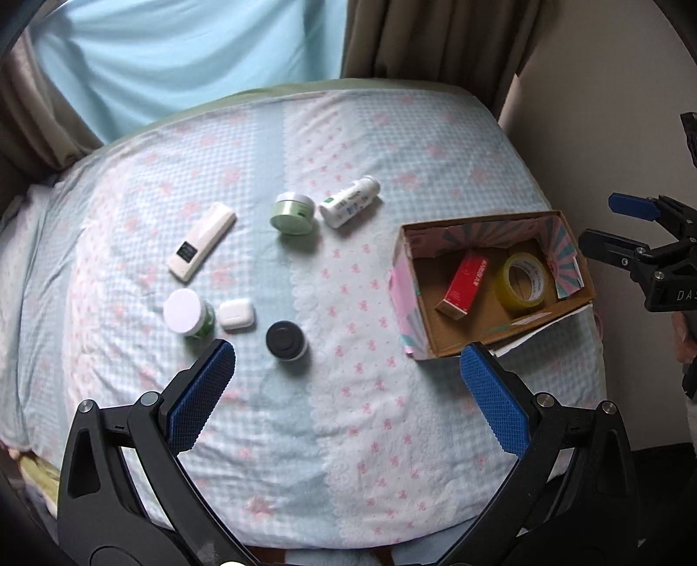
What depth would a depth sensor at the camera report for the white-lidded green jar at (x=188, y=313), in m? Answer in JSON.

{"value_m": 0.336}

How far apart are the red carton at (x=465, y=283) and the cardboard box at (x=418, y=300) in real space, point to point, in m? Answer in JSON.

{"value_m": 0.113}

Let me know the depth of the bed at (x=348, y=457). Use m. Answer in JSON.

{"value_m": 0.305}

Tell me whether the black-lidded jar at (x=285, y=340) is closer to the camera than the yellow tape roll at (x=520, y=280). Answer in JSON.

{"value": true}

